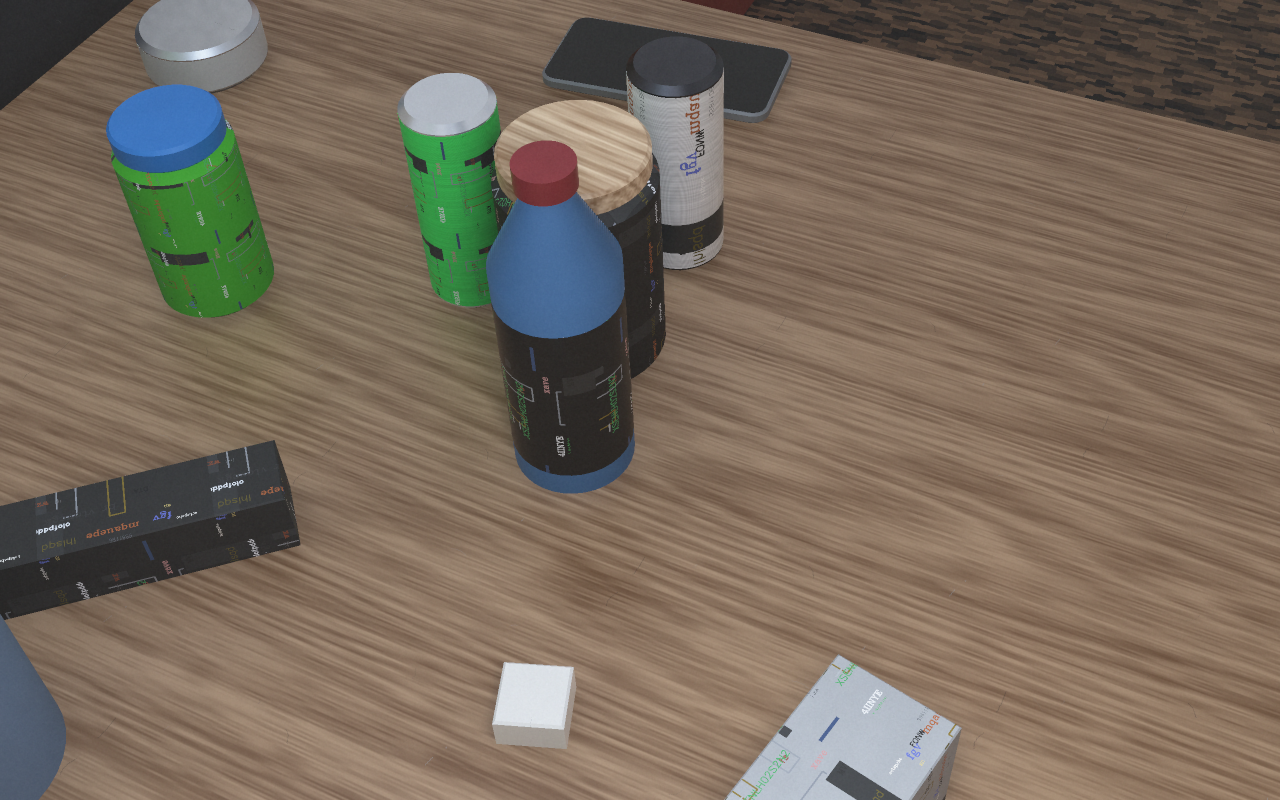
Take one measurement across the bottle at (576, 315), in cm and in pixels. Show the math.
Actual span ≈ 6.3 cm
Endpoints: (494, 322), (626, 311)
Span in pixels = √((626 - 494)² + (322 - 311)²) = 132 px
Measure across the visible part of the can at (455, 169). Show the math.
Actual span ≈ 13.7 cm
Endpoints: (442, 73), (474, 306)
Span in pixels = √((474 - 442)² + (306 - 73)²) = 235 px
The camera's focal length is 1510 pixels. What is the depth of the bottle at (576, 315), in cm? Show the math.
Depth = focal length × actual span / span in pixels = 1510 × 6.3 / 132 = 72.1 cm
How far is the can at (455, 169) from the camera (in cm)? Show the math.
Depth = focal length × actual span / span in pixels = 1510 × 13.7 / 235 = 88.0 cm
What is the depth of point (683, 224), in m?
0.870
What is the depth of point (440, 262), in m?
0.862
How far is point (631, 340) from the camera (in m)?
0.815
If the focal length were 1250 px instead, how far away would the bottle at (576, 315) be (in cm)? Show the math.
Depth = focal length × actual span / span in pixels = 1250 × 6.3 / 132 = 59.7 cm
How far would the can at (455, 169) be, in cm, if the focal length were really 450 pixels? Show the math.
Depth = focal length × actual span / span in pixels = 450 × 13.7 / 235 = 26.2 cm
